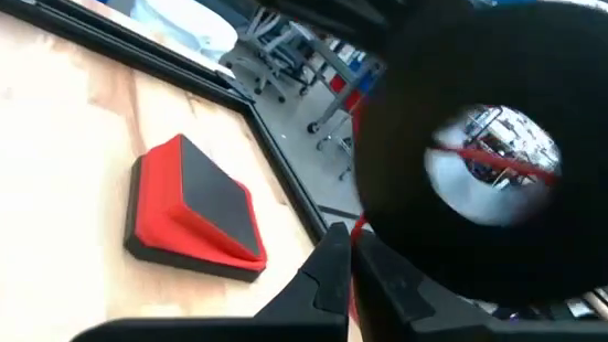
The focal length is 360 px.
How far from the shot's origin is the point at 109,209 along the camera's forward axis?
10.28 inches

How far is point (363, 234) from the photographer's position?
0.322 ft

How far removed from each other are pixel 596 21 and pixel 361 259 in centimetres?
8.0

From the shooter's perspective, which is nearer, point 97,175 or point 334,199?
point 97,175

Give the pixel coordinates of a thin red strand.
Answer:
(351, 299)

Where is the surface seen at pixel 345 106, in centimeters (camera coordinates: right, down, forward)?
(39.9, -60.5, 337.5)

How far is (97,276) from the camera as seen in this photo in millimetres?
216

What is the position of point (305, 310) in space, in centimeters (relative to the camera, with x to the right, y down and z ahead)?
(0.0, 2.3, 5.9)

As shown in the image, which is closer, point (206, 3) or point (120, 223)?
point (120, 223)

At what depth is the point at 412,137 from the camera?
0.100 meters

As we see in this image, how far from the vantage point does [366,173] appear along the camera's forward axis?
0.352 feet

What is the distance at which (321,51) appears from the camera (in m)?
3.516

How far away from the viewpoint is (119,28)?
463 mm

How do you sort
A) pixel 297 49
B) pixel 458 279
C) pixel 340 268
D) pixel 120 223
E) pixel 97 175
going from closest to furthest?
pixel 340 268 < pixel 458 279 < pixel 120 223 < pixel 97 175 < pixel 297 49

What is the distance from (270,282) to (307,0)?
0.248 m

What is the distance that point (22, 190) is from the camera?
230 millimetres

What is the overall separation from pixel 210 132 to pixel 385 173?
1.244 ft

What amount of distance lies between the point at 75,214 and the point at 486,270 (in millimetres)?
247
